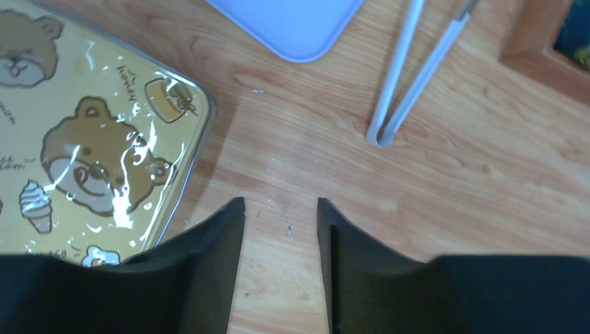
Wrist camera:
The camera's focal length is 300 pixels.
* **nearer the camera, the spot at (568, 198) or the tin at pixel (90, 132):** the tin at pixel (90, 132)
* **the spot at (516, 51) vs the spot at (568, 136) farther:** the spot at (568, 136)
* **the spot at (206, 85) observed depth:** 27.4 cm
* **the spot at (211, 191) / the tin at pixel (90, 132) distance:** 11.4 cm
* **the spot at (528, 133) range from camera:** 32.7 cm
